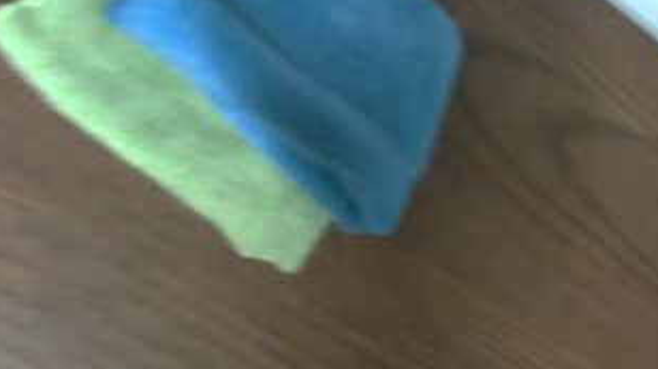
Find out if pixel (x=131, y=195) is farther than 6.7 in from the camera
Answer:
yep
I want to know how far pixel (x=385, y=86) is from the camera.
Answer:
12.6 in
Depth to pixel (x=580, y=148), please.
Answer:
16.1 in
